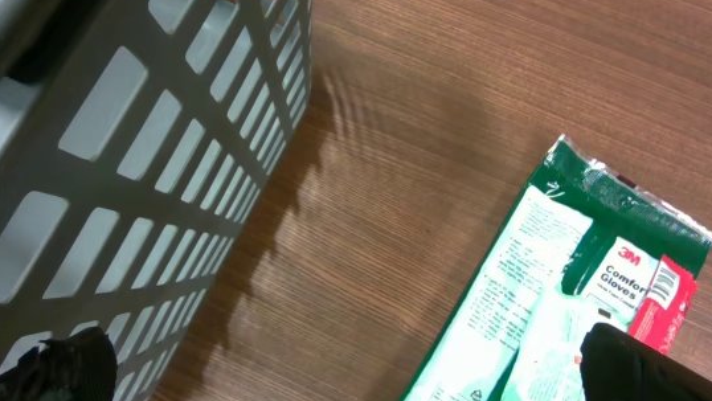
lens-to-point at <526, 302> distance: 12.1 inches
proximity winner the point at <683, 201> vs the point at <273, 21>: the point at <273, 21>
camera depth of the point at <266, 181>: 13.0 inches
the point at <162, 289> range from camera: 8.6 inches
larger camera distance the point at <33, 73> or the point at <569, 90>: the point at <569, 90>
